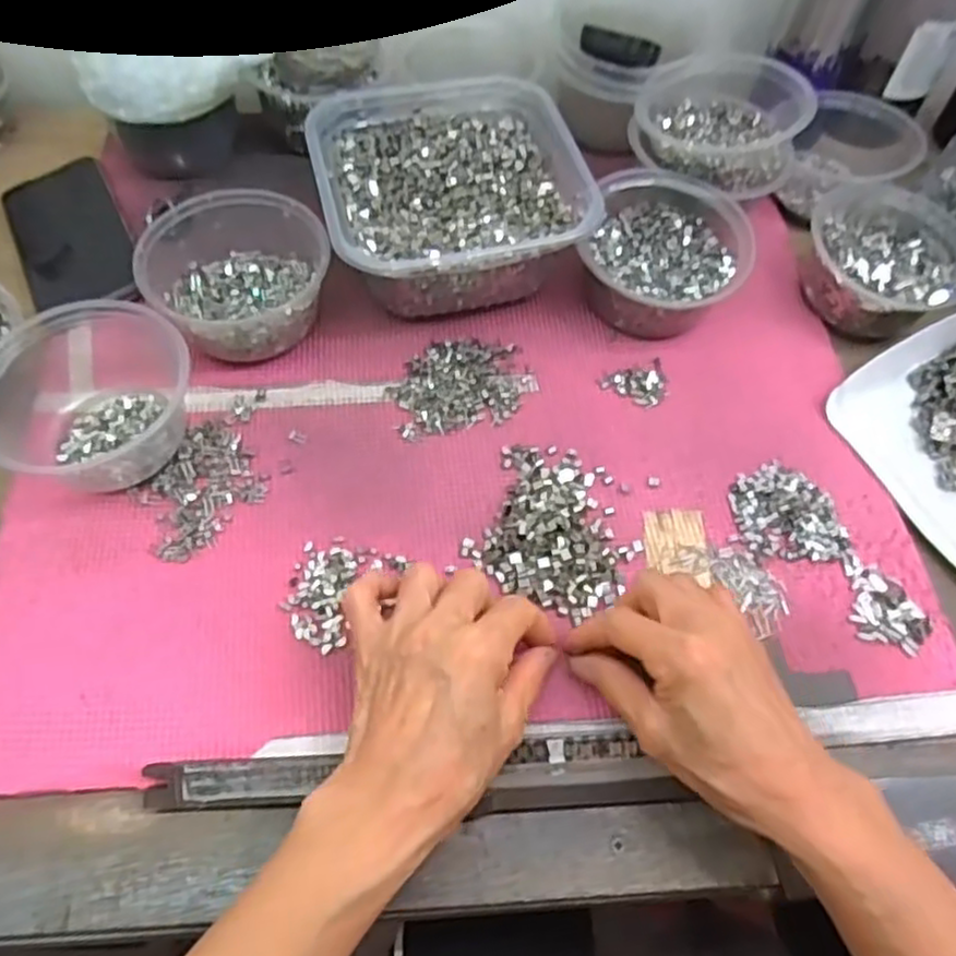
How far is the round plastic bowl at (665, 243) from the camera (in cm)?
51.5
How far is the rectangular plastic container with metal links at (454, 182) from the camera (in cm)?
52.8
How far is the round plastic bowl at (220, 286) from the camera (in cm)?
49.1
